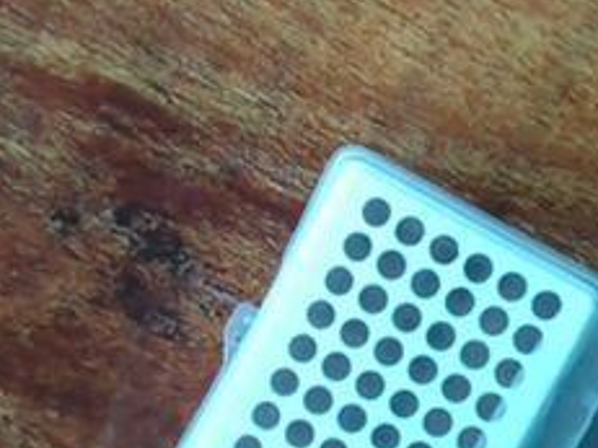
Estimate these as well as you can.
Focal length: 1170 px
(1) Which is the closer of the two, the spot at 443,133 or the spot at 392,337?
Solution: The spot at 392,337
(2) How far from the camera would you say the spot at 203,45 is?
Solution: 376mm
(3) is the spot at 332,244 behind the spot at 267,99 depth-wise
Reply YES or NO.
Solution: NO
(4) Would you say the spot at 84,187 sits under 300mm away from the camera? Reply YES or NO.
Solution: NO
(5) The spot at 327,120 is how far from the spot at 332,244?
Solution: 68mm
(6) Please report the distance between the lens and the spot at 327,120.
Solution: 374mm
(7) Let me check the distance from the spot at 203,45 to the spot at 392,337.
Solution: 120mm
